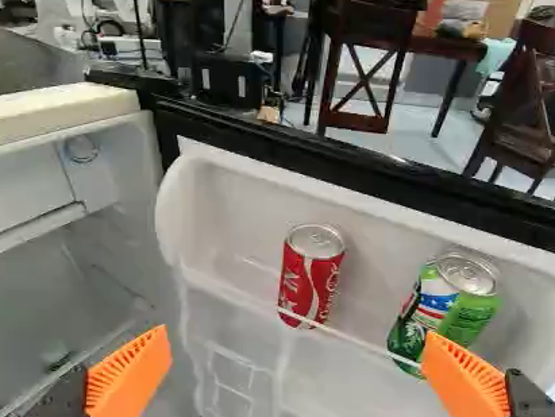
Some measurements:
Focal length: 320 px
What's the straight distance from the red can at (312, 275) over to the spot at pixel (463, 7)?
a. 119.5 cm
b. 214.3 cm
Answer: b
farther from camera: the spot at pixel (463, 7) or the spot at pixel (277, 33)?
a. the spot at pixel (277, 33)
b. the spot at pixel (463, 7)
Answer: a
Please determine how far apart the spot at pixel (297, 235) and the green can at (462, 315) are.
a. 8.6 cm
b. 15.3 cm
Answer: b
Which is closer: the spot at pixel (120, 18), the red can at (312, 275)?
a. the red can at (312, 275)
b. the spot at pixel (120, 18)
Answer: a
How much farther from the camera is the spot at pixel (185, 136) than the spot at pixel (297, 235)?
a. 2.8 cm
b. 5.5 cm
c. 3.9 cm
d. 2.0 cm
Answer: b
